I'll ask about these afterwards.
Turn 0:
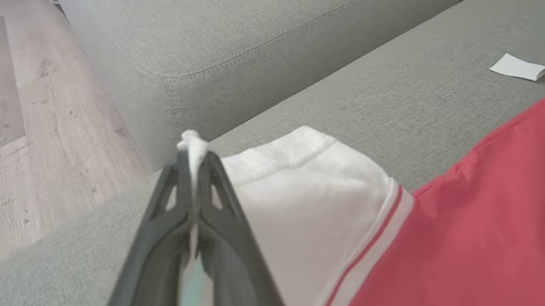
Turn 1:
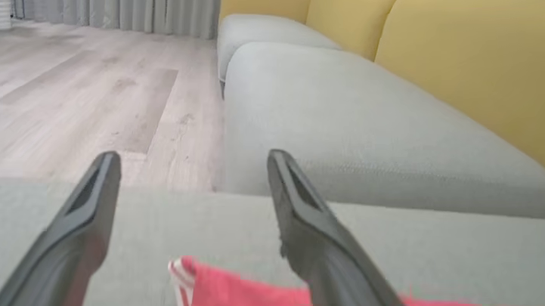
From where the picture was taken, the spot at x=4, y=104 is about 1350 mm away.
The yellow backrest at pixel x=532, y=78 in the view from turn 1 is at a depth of 901 mm.
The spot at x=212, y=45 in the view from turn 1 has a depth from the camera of 3188 mm.
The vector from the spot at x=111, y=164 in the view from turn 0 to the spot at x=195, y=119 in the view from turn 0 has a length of 453 mm.
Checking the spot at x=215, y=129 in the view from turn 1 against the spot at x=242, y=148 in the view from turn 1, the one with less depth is the spot at x=242, y=148 in the view from turn 1.
